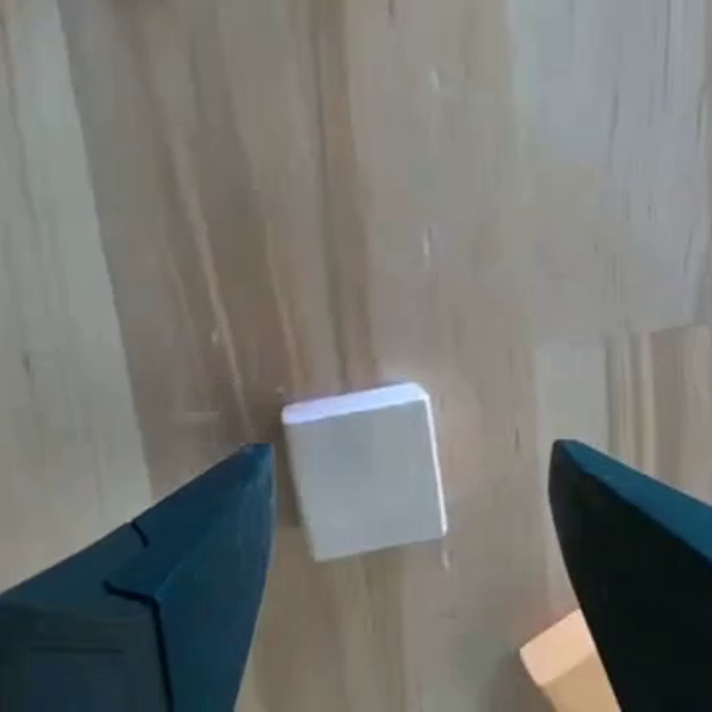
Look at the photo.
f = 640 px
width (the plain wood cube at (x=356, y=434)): 32 millimetres.
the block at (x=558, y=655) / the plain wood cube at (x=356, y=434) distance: 72 millimetres.
